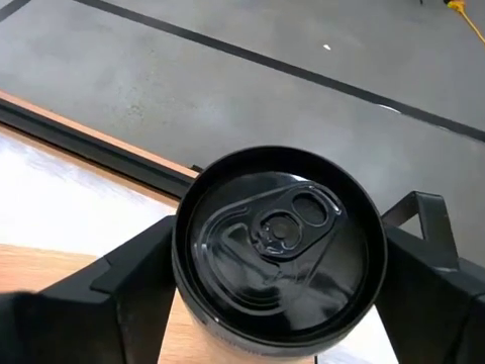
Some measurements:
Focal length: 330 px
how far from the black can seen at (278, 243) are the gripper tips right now 2.3 cm.
